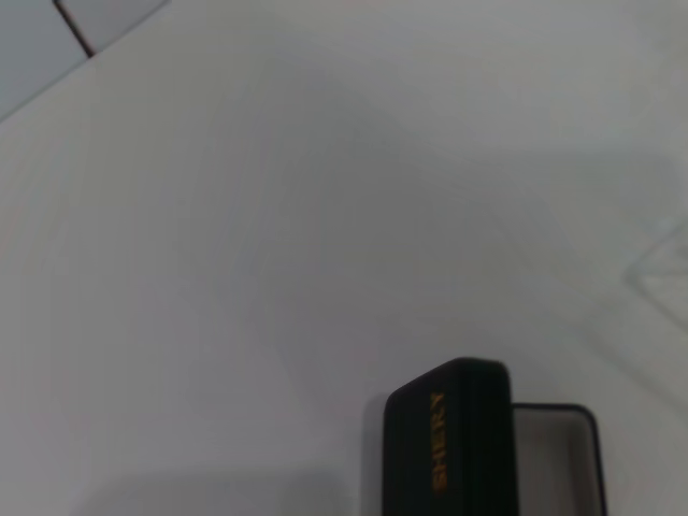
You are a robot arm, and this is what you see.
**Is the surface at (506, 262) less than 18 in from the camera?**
no

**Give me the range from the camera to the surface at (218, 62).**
27.4 in

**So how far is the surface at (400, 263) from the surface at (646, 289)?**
8.0 in

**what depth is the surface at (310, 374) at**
21.2 in

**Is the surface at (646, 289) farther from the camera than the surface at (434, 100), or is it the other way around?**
the surface at (434, 100)

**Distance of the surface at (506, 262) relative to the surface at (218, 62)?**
14.4 in

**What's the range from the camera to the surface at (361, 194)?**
23.9 in

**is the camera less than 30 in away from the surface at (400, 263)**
yes

